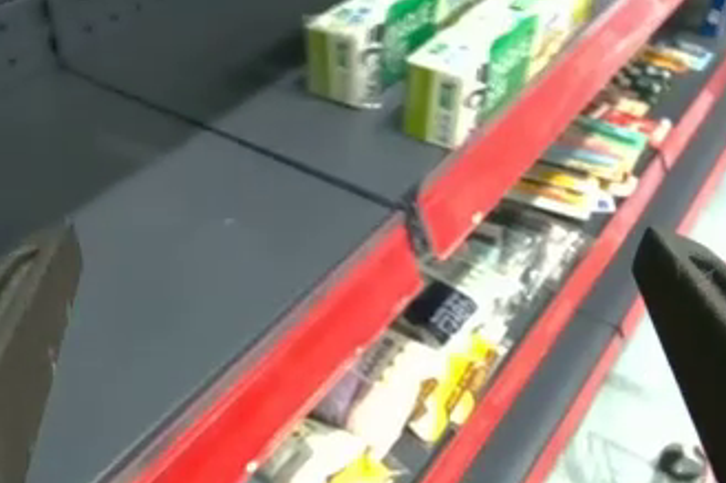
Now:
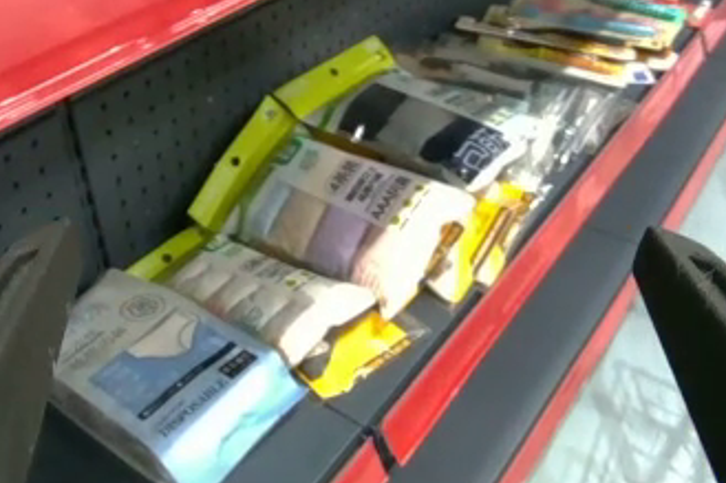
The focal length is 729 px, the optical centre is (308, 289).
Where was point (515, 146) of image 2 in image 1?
[482, 308]
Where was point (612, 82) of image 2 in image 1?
[576, 213]
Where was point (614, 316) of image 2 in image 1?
[584, 397]
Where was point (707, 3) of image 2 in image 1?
[667, 123]
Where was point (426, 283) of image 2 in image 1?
[409, 425]
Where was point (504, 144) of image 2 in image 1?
[473, 308]
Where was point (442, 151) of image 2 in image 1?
[421, 314]
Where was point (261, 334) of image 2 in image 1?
[272, 482]
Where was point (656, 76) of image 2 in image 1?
[617, 203]
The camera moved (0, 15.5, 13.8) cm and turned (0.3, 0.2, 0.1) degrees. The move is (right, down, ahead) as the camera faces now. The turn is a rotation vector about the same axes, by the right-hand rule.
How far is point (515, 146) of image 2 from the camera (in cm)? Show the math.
Same point in image 1: (482, 308)
Lens distortion: small
Corrected for the turn = (482, 308) rotated by (-0.3, -0.2, -0.1) degrees = (479, 312)
Disparity in y = 312 - 146 = 166 px
Pixels from centre = 312 - 289 = 23 px
Depth = (focal length * move down - pixels from centre * move ahead) / disparity = (729 * 15.5 - 23 * 13.8) / 166 = (11299.5 - 317.4) / 166 = 10982.1 / 166 = 66.2 cm
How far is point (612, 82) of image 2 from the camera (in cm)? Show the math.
Same point in image 1: (576, 213)
Lens distortion: small
Corrected for the turn = (576, 213) rotated by (-0.3, -0.2, -0.1) degrees = (573, 216)
Disparity in y = 216 - 82 = 134 px
Pixels from centre = 216 - 289 = -73 px
Depth = (focal length * move down - pixels from centre * move ahead) / disparity = (729 * 15.5 - (-73) * 13.8) / 134 = (11299.5 - (-1007.4)) / 134 = 12306.9 / 134 = 91.8 cm
